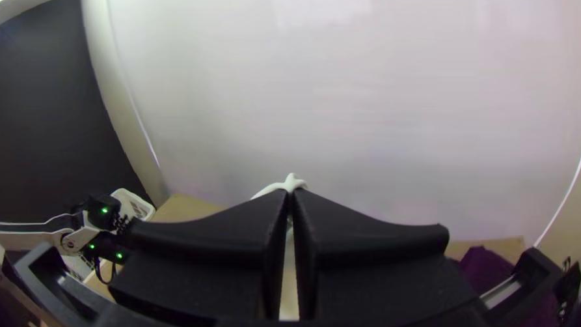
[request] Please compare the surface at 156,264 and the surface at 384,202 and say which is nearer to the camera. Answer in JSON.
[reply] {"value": "surface at 156,264"}
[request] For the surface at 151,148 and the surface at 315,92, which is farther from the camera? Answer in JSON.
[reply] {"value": "surface at 151,148"}
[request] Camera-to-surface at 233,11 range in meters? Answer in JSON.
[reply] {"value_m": 0.448}
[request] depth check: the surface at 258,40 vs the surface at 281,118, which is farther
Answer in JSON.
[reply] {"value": "surface at 281,118"}
